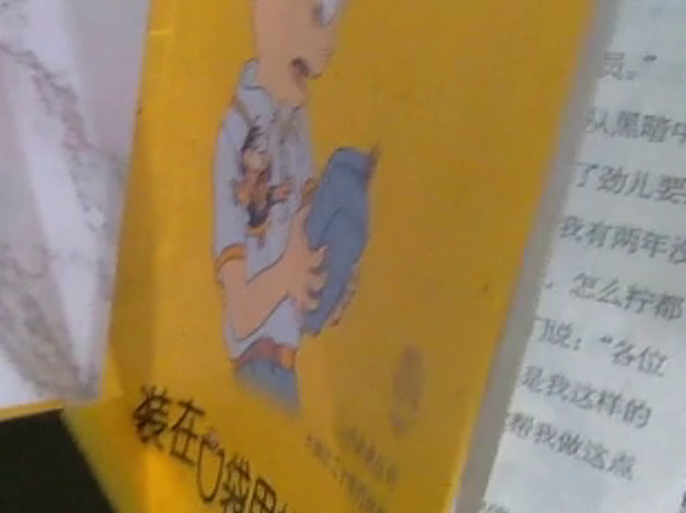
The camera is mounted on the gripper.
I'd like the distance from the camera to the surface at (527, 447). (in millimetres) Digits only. 163
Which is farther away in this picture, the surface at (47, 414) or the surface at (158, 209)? surface at (158, 209)
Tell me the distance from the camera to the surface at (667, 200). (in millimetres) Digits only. 151
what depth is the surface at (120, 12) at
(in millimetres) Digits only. 211
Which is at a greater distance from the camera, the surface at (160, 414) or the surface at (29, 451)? surface at (160, 414)
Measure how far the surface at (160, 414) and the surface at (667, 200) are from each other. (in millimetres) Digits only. 107
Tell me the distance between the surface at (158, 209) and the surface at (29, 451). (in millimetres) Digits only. 62
